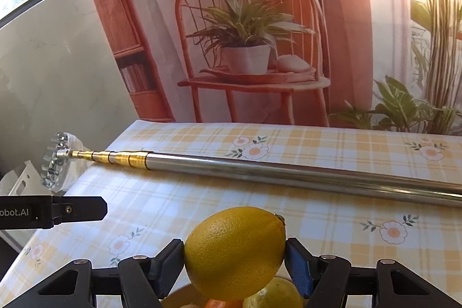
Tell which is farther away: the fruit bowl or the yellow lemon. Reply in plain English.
Between the fruit bowl and the yellow lemon, the one lying at greater depth is the fruit bowl.
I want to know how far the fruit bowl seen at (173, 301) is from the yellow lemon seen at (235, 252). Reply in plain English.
The straight-line distance between the fruit bowl and the yellow lemon is 14.3 centimetres.
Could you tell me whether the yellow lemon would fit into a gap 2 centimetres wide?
Nope.
